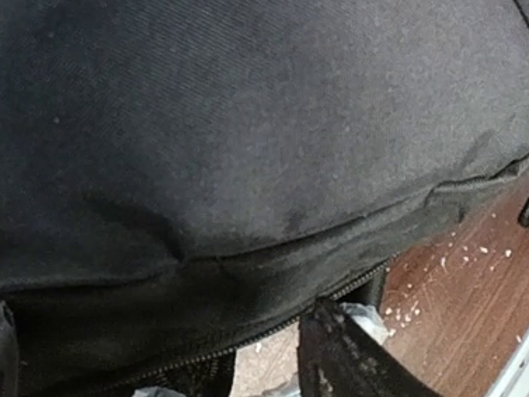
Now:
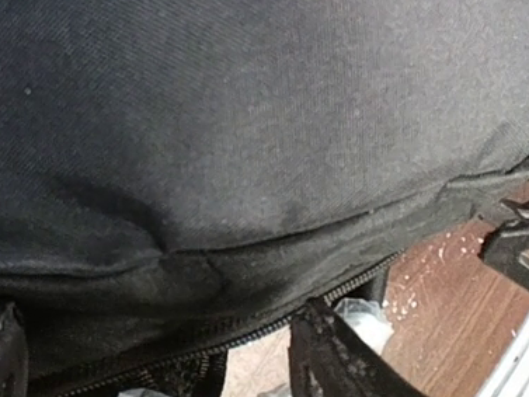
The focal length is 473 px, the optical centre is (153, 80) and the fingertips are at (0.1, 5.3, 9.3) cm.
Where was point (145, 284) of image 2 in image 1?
[163, 290]
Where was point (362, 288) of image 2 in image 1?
[360, 291]
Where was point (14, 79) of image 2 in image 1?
[44, 109]
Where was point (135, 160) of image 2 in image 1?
[153, 178]
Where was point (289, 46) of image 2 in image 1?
[284, 74]
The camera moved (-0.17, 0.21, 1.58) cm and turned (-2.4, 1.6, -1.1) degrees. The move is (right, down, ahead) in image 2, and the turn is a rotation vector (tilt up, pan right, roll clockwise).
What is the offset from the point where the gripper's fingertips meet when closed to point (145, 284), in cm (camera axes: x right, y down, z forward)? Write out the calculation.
Same point in image 1: (163, 290)
Lens distortion: too large to triangulate
Depth by eye ≈ 8.6 cm
Right of the camera ≈ -0.2 cm
Down from the camera ≈ 4.0 cm
From the fingertips = (right, down, depth) - fingertips = (-0.2, 4.0, 8.6) - (0.1, 5.3, 9.3) = (-0.3, -1.3, -0.7) cm
Would closing now pinch that exact spot? maybe
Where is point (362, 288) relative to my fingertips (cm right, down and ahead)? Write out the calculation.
Same point in image 1: (360, 291)
Lens distortion: large, but it has little effect on this depth
With the camera's turn undone = (360, 291) rotated by (2.4, -1.6, 1.1) degrees = (337, 269)
Disparity in x = 337 - 362 = -25 px
Pixels from centre = 337 - 153 = 184 px
Depth = (focal length * move right - pixels from centre * move ahead) / disparity = (473 * (-0.17) - 184 * 1.58) / (-25) = (-80.41 - 290.72) / (-25) = -371.13 / (-25) = 14.8 cm
Right of the camera ≈ 7.5 cm
Down from the camera ≈ 7.5 cm
From the fingertips = (right, down, depth) - fingertips = (7.5, 7.5, 14.8) - (0.1, 5.3, 9.3) = (7.4, 2.2, 5.5) cm
Would closing now pinch that exact spot? no
